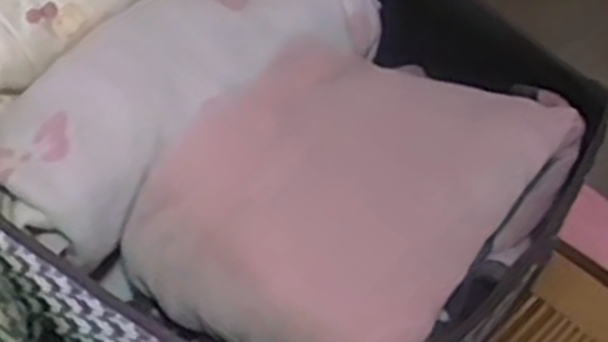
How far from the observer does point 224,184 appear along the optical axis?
491 mm

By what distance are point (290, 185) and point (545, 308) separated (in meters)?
0.25

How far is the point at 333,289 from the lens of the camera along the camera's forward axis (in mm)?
457

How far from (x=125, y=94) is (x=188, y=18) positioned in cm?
7.0

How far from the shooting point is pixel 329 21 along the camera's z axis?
577 millimetres

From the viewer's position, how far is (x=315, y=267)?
46.3cm

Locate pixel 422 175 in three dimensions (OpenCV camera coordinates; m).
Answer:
(0.064, 0.002, 0.490)

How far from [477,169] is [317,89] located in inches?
4.02

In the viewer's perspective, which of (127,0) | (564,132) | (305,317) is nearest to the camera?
(305,317)

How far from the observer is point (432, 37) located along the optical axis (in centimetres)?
61.6

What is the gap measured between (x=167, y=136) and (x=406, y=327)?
17.4cm

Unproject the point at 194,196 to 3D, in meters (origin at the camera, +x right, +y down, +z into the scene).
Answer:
(-0.059, 0.014, 0.496)

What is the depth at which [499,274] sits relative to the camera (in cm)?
46.7

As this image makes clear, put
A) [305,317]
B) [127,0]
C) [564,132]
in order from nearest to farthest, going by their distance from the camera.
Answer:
[305,317]
[564,132]
[127,0]

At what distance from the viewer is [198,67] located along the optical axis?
0.54 metres

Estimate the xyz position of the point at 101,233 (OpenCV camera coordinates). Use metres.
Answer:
(-0.109, 0.034, 0.494)

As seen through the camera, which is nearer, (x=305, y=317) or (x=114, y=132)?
(x=305, y=317)

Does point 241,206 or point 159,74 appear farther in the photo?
point 159,74

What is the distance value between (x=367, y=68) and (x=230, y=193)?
0.13m

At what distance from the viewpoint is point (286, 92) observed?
513mm

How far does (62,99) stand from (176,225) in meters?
0.10

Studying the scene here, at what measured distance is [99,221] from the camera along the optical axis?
493 mm

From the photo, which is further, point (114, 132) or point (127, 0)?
point (127, 0)
